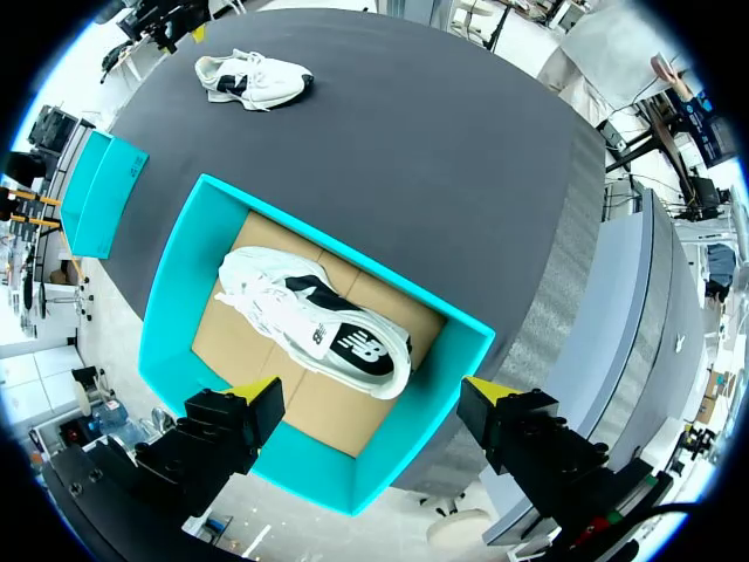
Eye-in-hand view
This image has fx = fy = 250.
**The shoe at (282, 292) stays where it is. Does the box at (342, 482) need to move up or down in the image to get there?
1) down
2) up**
2

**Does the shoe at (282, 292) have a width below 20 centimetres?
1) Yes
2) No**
1

